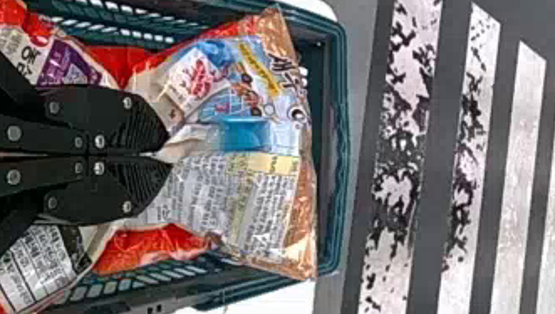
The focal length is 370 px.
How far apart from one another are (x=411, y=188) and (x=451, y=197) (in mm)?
420

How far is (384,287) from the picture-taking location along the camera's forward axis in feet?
5.975

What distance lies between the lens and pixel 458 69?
2.116 meters

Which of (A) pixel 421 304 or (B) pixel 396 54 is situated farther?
(A) pixel 421 304

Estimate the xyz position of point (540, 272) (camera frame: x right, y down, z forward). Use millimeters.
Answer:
(2324, 1023, 3134)

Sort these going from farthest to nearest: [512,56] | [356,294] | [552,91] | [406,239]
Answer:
[552,91] → [512,56] → [406,239] → [356,294]

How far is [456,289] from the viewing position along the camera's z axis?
7.417 ft

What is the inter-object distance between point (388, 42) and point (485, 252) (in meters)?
1.679

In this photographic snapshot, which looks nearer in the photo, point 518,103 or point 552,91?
point 518,103

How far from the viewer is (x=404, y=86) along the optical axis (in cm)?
181.6

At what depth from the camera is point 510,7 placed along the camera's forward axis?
248.1 cm

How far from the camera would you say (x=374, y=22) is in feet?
5.390

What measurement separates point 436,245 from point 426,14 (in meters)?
1.296

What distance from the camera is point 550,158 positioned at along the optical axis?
10.188 feet

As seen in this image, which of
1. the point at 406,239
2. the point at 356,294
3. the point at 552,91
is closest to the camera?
the point at 356,294

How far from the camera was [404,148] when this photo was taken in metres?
1.848

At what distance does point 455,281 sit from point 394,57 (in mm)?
1450

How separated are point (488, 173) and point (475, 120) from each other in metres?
0.423

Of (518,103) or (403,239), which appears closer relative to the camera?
(403,239)

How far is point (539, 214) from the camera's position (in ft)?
9.913

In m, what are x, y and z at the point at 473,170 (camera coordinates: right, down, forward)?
(1.261, 0.086, 2.298)

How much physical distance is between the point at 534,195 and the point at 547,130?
590 mm

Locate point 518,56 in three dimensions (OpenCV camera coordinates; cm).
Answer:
(177.3, -73.9, 260.2)
